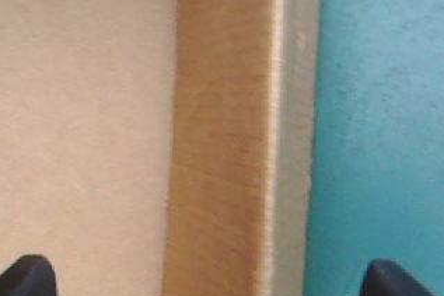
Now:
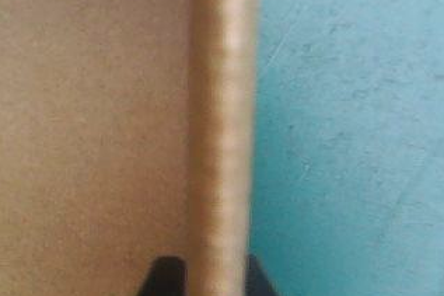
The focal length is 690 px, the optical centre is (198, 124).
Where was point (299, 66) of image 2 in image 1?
[341, 3]
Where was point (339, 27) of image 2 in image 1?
out of view
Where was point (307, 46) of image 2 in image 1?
out of view
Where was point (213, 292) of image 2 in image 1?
moved
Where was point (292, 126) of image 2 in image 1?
[338, 67]
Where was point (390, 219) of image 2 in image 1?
out of view
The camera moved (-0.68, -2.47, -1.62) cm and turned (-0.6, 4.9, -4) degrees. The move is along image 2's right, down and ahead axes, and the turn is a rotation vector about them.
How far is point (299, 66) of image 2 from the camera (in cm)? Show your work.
Same point in image 1: (341, 3)
Lens distortion: small
Without the rotation = (341, 3) rotated by (0.6, -4.9, 4) degrees = (289, 5)
Shift in y = 5 − 66 = -61 px
Pixels from centre = 5 − 124 = -119 px
Depth = (focal length × move down − pixels from centre × move ahead) / shift = (690 × (-2.47) − (-119) × (-1.62)) / (-61) = (-1704.3 − 192.78) / (-61) = -1897.08 / (-61) = 31.1 cm
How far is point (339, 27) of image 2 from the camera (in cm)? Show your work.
Same point in image 1: out of view, so can't triangulate
Depth ≈ 30.8 cm
